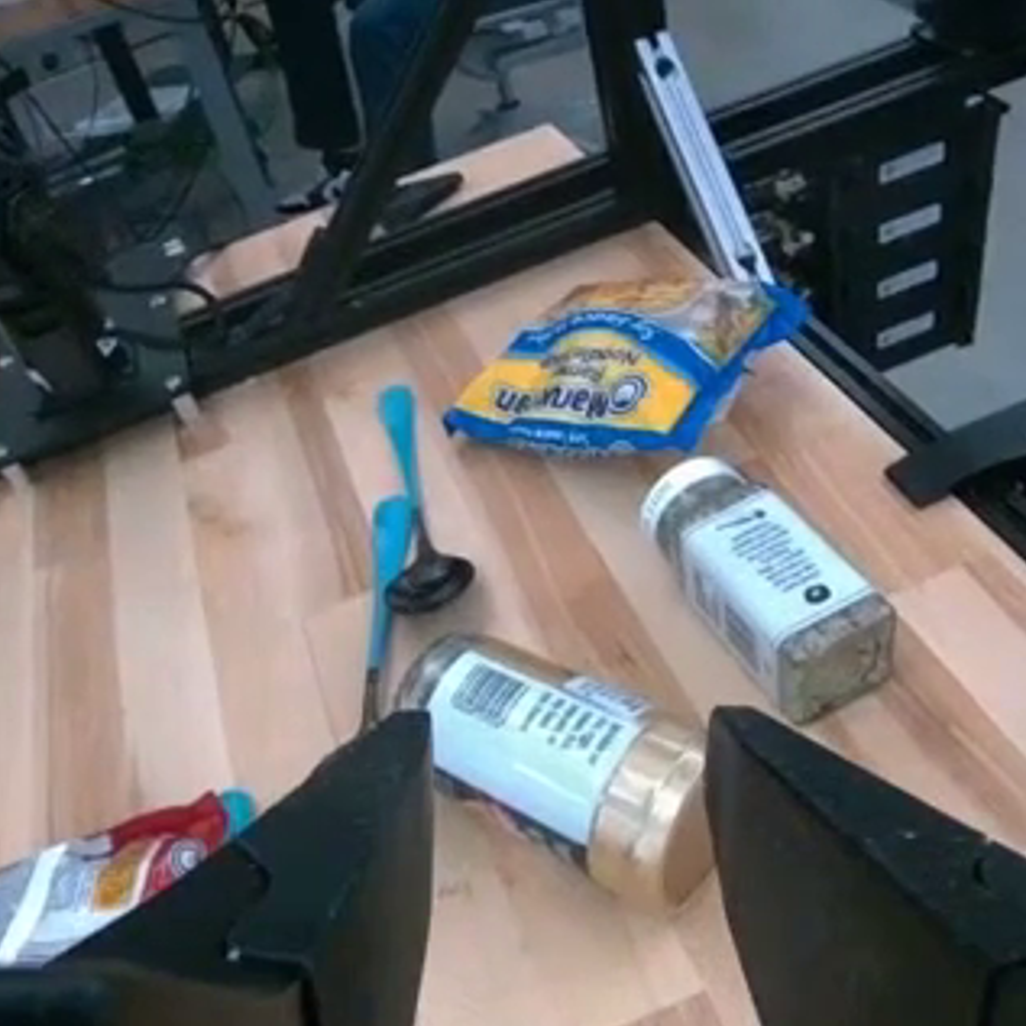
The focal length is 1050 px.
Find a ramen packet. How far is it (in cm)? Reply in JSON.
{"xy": [616, 377], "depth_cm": 47.7}
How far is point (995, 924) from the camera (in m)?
0.063
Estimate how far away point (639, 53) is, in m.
0.578
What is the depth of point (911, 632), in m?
0.396
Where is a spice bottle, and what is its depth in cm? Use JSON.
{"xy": [558, 749], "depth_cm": 32.8}
